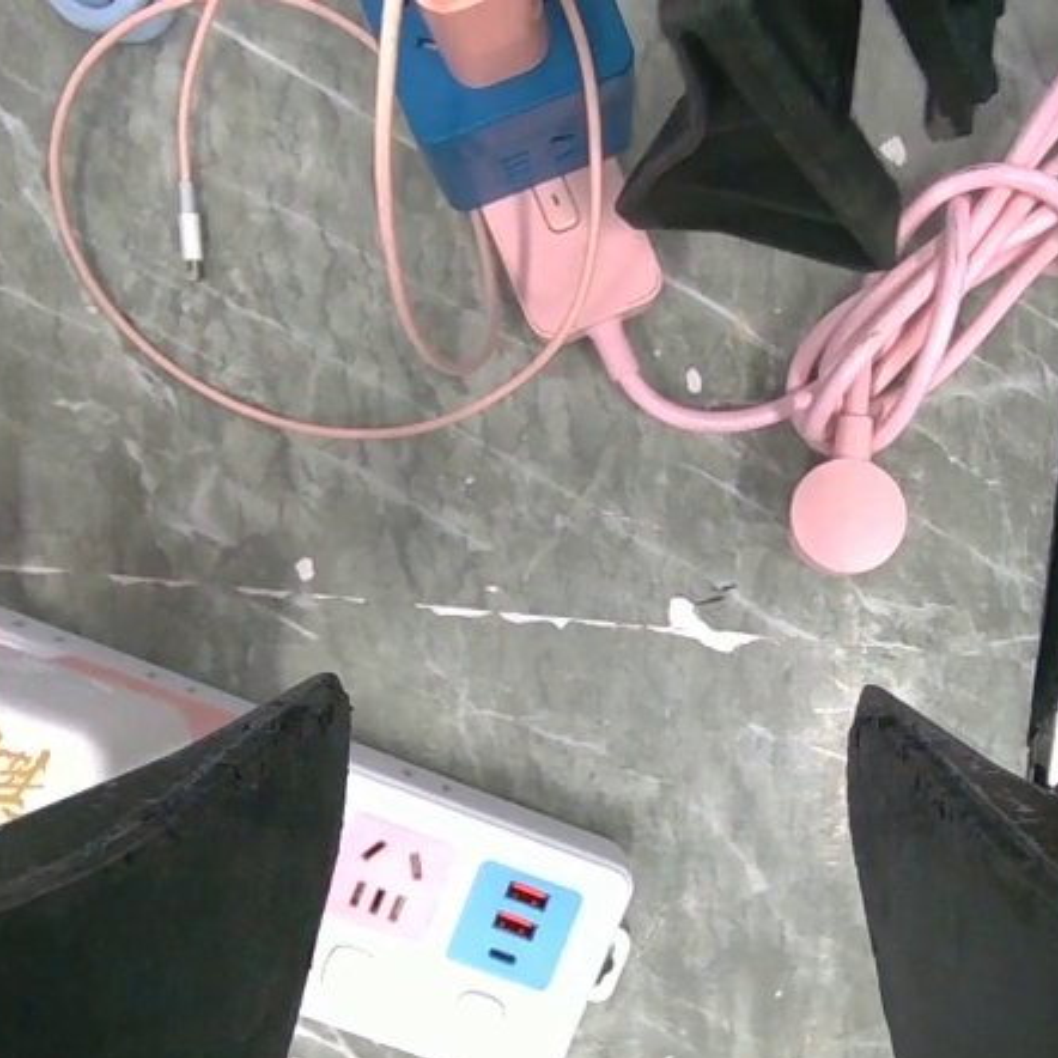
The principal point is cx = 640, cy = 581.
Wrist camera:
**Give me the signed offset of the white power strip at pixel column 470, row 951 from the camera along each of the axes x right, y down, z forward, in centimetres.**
(-5.2, 11.4, 31.7)

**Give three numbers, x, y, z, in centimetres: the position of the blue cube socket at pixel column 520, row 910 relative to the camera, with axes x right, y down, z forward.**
(-3.7, 10.2, 31.8)

